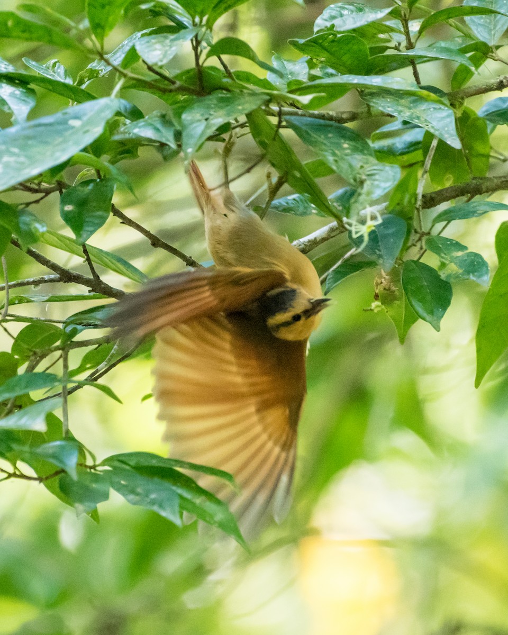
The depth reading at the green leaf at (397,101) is 50.8 cm.
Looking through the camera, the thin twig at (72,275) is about 57.2 cm away.
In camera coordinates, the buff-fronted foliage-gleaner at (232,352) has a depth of 61.9 cm.
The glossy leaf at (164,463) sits 49.5 cm from the camera.
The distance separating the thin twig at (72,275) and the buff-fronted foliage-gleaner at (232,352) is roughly 10.3 cm.
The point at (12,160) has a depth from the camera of 42.4 cm.
